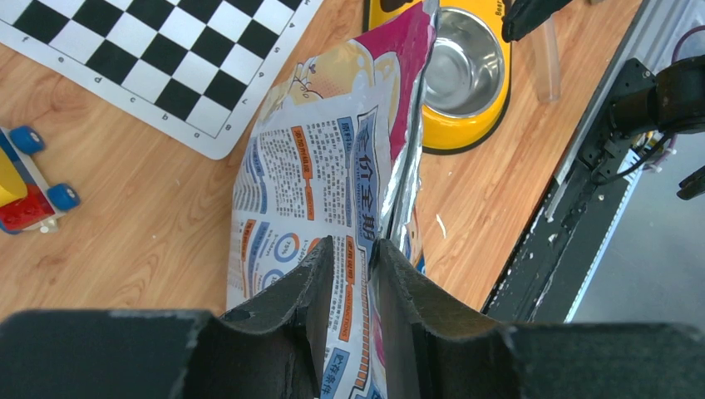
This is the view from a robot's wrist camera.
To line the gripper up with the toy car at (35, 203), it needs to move 29 cm to the left.
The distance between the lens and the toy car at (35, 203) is 32 cm.
